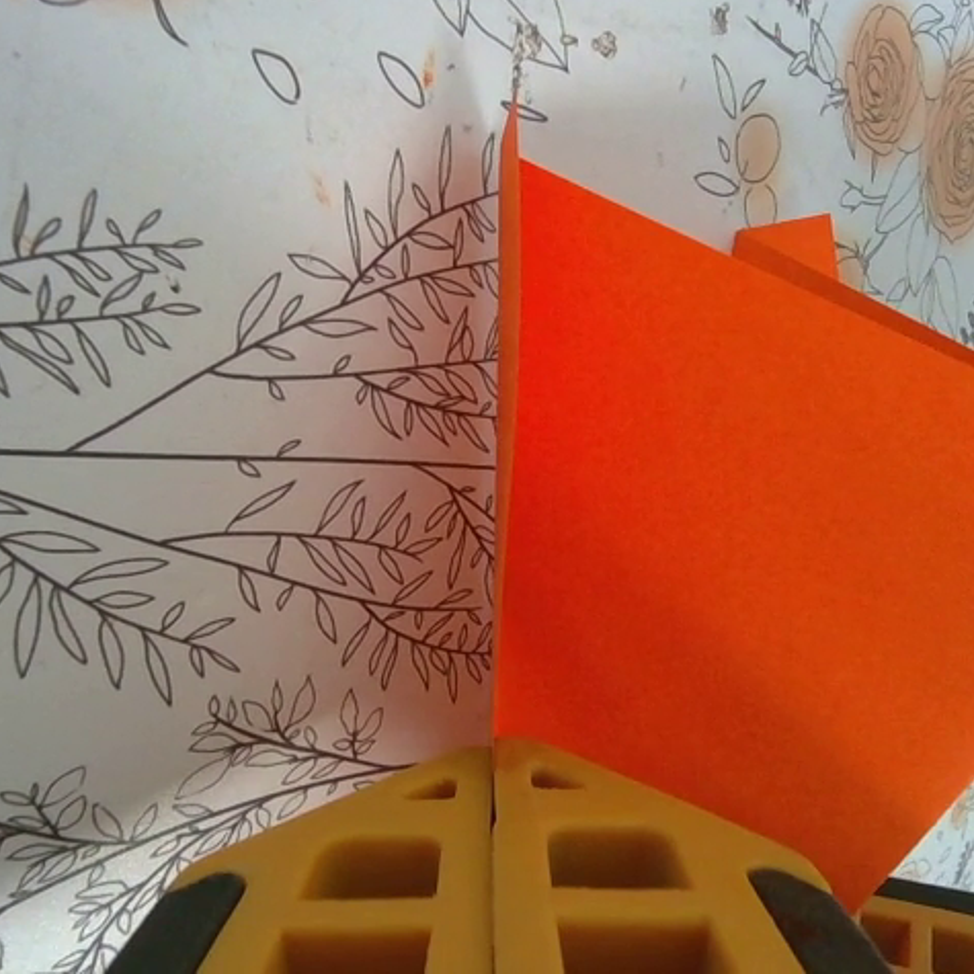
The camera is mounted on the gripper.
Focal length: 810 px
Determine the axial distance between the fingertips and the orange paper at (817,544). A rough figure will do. Roughly 28 millimetres.
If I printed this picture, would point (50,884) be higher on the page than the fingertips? No.
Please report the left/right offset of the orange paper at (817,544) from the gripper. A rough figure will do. Right by 45 millimetres.
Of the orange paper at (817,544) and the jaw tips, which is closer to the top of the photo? The orange paper at (817,544).
